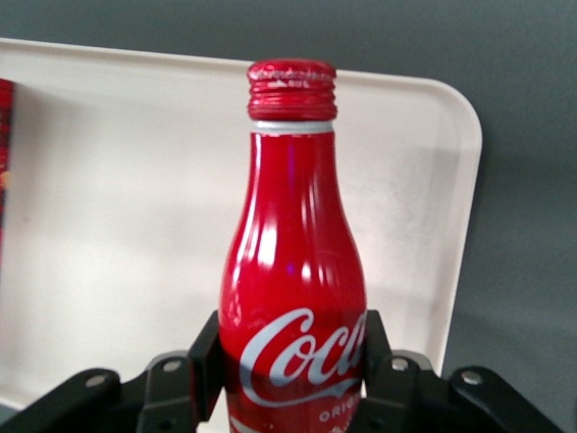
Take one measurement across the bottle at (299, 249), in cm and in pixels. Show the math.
Physical span: about 3.6 cm
Edges: (230, 249), (356, 249)
Span in pixels = 356 - 230 = 126 px
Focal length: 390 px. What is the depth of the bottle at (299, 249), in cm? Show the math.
Distance from the camera = focal length * physical span / span in pixels = 390 * 3.6 / 126 = 11.1 cm
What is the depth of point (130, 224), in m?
0.28
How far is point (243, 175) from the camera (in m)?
0.26
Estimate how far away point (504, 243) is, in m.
0.23
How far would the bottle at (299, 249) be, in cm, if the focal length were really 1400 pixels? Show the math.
Distance from the camera = focal length * physical span / span in pixels = 1400 * 3.6 / 126 = 40.0 cm
